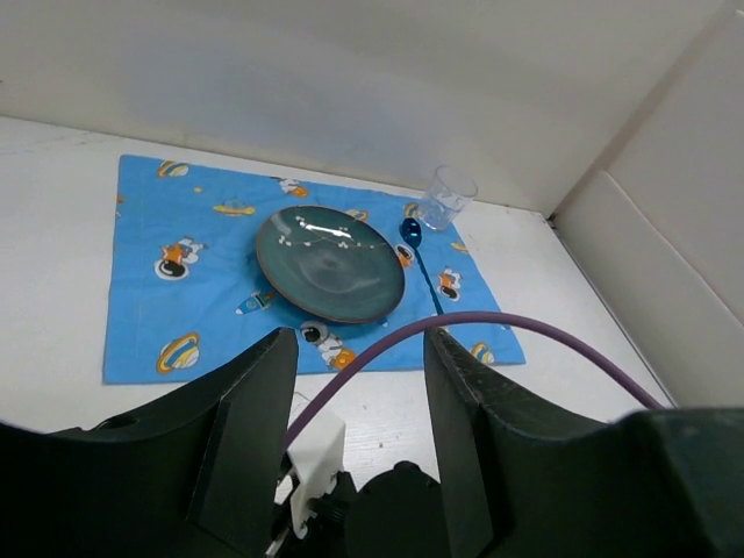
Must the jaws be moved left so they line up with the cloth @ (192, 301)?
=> yes
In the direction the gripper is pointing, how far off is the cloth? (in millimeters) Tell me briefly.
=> I'd say 232 millimeters.
